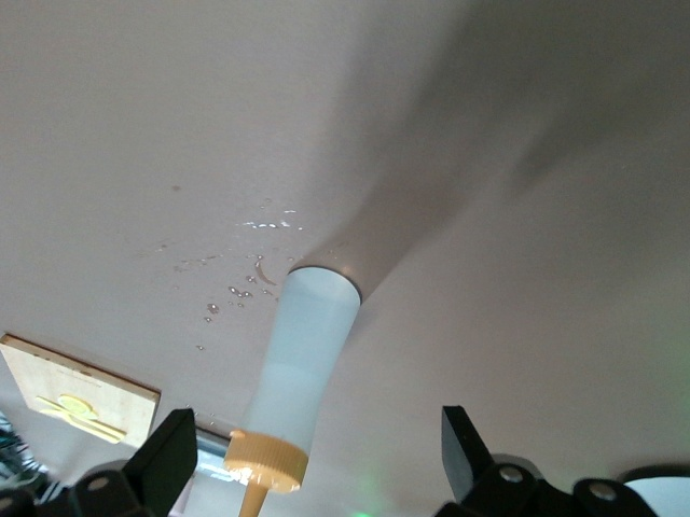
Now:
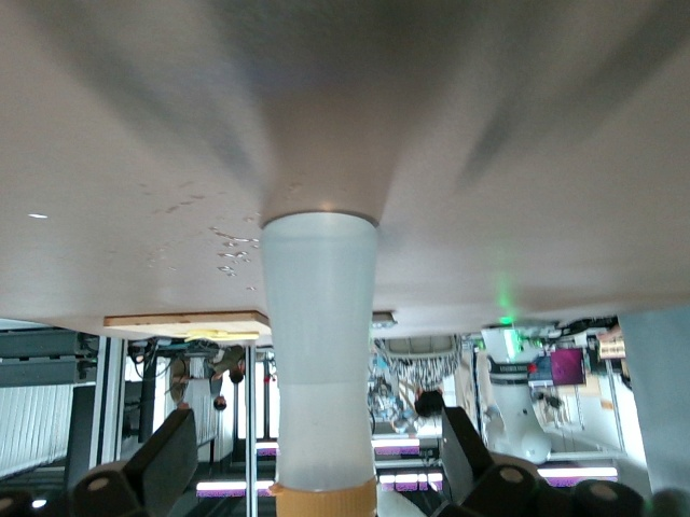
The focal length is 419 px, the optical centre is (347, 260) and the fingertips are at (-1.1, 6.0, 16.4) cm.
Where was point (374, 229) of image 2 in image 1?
[357, 306]
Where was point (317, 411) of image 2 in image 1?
[293, 387]
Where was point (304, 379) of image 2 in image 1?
[290, 362]
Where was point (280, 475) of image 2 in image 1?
[244, 424]
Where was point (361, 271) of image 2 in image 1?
[345, 326]
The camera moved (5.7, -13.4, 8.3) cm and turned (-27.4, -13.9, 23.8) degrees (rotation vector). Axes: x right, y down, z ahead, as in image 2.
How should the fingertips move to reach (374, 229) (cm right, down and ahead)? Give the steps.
Match in image 1: (357, 306)
Lens distortion: small
Corrected for the turn = (357, 306) rotated by (27.4, 13.9, -23.8) degrees = (440, 68)
Disparity in y = 68 − 229 = -161 px
Pixels from centre = 68 − 260 = -192 px
Depth = (focal length × move down − pixels from centre × move ahead) ÷ disparity = (419 × (-13.4) − (-192) × 8.3) ÷ (-161) = (-5614.6 − (-1593.6)) ÷ (-161) = -4021 ÷ (-161) = 25.0 cm
Right of the camera = (x − centre x) × depth ÷ focal length = (374 − 347) × 25.0 ÷ 419 = 1.6 cm
Down from the camera = (y − centre y) × depth ÷ focal length = (229 − 260) × 25.0 ÷ 419 = -1.8 cm
Offset = (right, down, depth) − fingertips = (1.6, -1.8, 25.0) − (-1.1, 6.0, 16.4) = (2.7, -7.8, 8.6) cm
Would closing now pinch that exact spot? no
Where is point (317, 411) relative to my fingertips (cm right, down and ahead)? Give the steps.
Match in image 1: (293, 387)
Lens distortion: small
Corrected for the turn = (293, 387) rotated by (27.4, 13.9, -23.8) degrees = (408, 176)
Disparity in y = 176 − 411 = -235 px
Pixels from centre = 176 − 260 = -84 px
Depth = (focal length × move down − pixels from centre × move ahead) ÷ disparity = (419 × (-13.4) − (-84) × 8.3) ÷ (-235) = (-5614.6 − (-697.2)) ÷ (-235) = -4917.4 ÷ (-235) = 20.9 cm
Right of the camera = (x − centre x) × depth ÷ focal length = (317 − 347) × 20.9 ÷ 419 = -1.5 cm
Down from the camera = (y − centre y) × depth ÷ focal length = (411 − 260) × 20.9 ÷ 419 = 7.5 cm
Offset = (right, down, depth) − fingertips = (-1.5, 7.5, 20.9) − (-1.1, 6.0, 16.4) = (-0.4, 1.5, 4.5) cm
Would closing now pinch that exact spot? no
